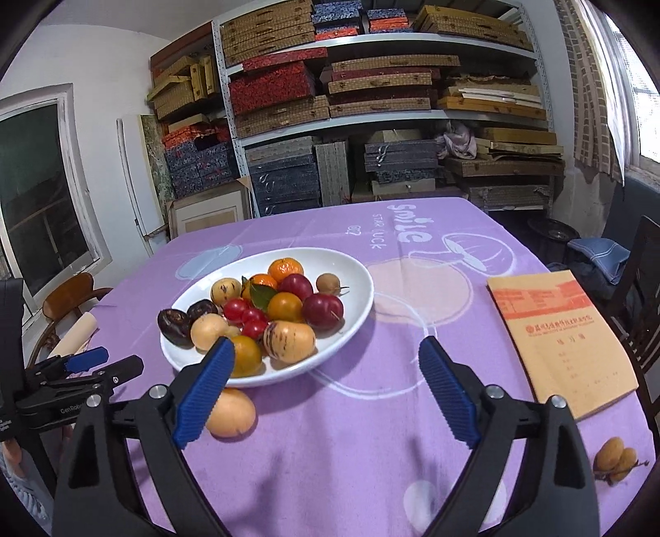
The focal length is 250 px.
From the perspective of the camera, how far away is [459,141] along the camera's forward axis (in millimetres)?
1165

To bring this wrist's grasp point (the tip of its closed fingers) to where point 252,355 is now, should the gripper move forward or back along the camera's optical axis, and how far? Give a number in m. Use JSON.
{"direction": "forward", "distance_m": 0.074}

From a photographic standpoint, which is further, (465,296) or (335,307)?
(465,296)

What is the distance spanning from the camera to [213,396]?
0.086 meters

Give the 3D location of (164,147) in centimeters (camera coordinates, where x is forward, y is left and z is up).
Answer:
(139.9, 117.3, 90.9)

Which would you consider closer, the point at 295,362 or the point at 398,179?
the point at 295,362

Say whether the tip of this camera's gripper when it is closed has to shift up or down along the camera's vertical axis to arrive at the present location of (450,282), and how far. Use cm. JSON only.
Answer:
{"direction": "up", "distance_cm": 2.3}

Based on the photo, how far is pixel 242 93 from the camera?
3.417 feet

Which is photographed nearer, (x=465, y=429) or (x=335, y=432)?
(x=465, y=429)

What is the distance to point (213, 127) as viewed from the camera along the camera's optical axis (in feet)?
5.264

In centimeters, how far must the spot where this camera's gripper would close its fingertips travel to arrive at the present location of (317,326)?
11.8

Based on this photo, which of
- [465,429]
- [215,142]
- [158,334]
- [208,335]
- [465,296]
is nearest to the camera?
[465,429]

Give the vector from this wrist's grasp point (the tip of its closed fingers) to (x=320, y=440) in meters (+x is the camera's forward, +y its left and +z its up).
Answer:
(0.036, 0.005, -0.094)

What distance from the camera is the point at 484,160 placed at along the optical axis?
104.4 centimetres

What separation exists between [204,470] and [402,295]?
29.0 cm

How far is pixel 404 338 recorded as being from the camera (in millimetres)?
245

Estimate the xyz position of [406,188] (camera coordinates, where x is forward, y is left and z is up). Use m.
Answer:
(1.267, -0.433, 0.455)

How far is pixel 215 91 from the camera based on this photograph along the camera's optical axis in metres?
1.185

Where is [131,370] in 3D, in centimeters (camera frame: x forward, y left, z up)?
(15.7, 16.6, -8.4)

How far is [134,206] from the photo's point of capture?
1233 millimetres

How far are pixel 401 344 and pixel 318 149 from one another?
1294 millimetres

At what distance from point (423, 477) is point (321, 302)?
182 mm

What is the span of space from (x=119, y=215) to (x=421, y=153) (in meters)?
1.802

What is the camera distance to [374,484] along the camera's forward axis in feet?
0.415

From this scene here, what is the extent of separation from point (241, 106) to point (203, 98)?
1.468ft

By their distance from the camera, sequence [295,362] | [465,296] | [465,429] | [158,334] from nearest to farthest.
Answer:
[465,429], [295,362], [465,296], [158,334]

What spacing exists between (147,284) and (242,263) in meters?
0.307
